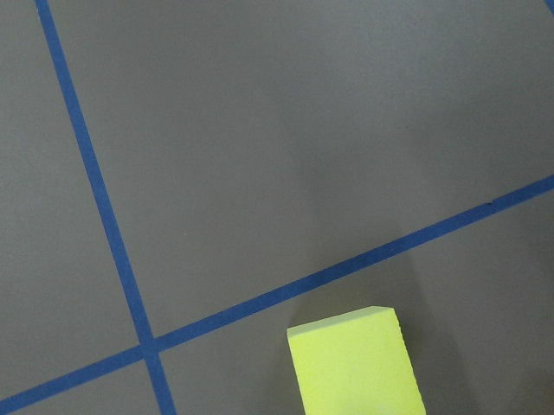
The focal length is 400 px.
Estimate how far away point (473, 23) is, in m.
0.332
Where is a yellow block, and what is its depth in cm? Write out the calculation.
Location: (352, 367)
Edge pixels: (299, 385), (407, 358)
Span in the image = √((407 − 299)² + (385 − 358)²) = 111 px
True span ≈ 6.0 cm
Depth = focal length × true span / span in the image = 400 × 6.0 / 111 = 21.6 cm
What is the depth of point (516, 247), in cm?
29.3
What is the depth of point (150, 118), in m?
0.315
